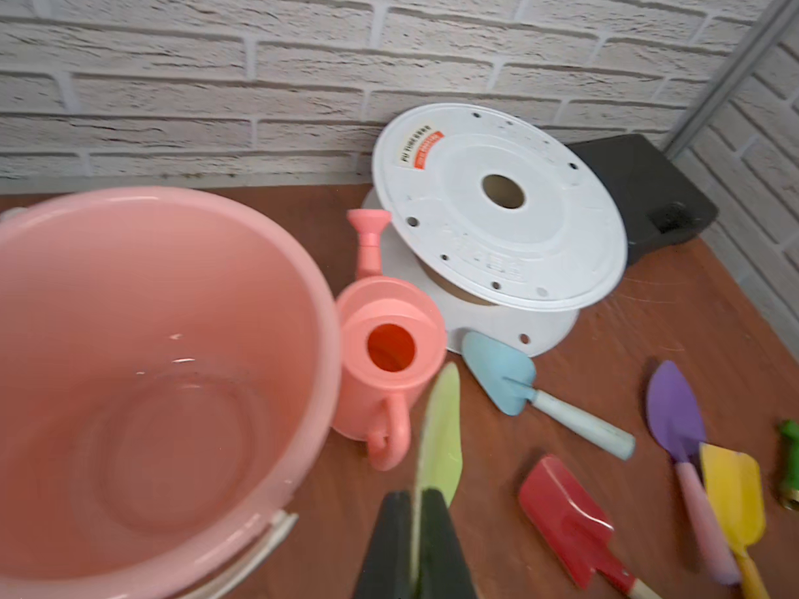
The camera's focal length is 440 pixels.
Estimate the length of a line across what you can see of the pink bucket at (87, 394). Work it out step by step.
Physical span ~ 20.9 cm
Edge pixels: (5, 220), (165, 597)
Span in pixels = sqrt((165 - 5)**2 + (597 - 220)**2) = 410 px
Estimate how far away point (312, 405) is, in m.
0.24
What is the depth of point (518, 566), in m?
0.39
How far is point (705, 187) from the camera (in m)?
0.77
